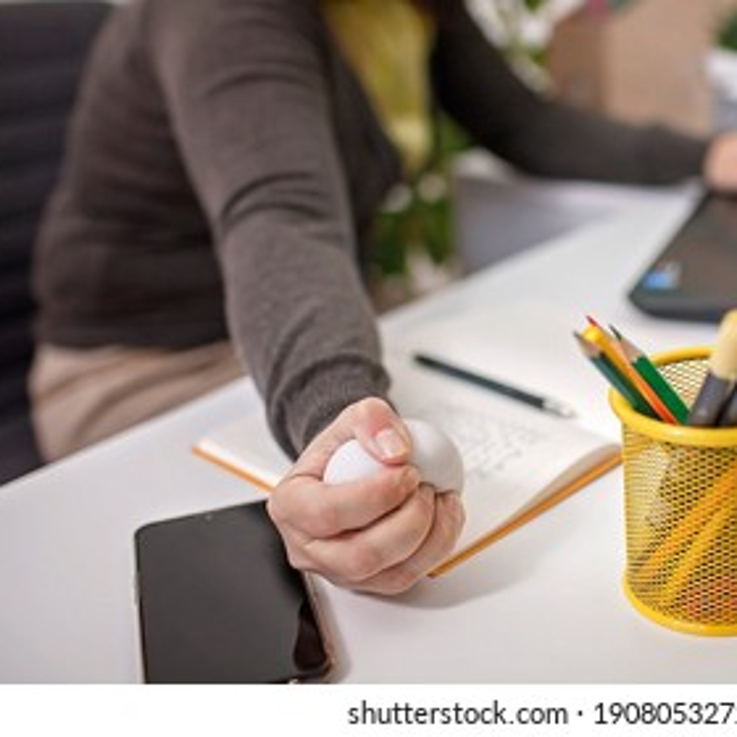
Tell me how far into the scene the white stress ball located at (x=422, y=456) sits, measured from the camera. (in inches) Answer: 31.0 in
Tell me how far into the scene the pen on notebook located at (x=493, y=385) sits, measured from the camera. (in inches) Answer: 38.4 in
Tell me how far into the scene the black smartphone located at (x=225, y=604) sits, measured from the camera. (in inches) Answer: 31.5 in
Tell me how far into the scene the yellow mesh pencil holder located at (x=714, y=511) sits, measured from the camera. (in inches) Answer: 29.8 in
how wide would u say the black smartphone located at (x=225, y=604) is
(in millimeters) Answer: 80 mm
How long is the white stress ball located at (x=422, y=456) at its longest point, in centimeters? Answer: 5.4 cm
